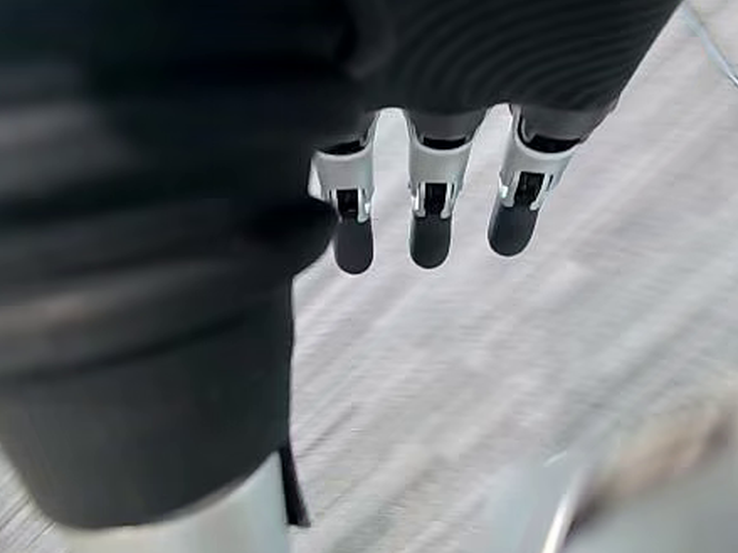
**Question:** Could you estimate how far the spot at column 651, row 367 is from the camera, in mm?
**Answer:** Roughly 492 mm.

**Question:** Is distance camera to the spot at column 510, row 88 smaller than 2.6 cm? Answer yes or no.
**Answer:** No.

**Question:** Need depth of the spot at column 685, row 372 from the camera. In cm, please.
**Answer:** The spot at column 685, row 372 sits about 47.8 cm away.

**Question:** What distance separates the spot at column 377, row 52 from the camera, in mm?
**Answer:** About 51 mm.

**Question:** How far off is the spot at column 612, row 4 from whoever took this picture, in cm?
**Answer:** 5.3 cm.

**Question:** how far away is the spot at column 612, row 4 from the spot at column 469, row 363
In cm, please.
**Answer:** I get 54.8 cm.

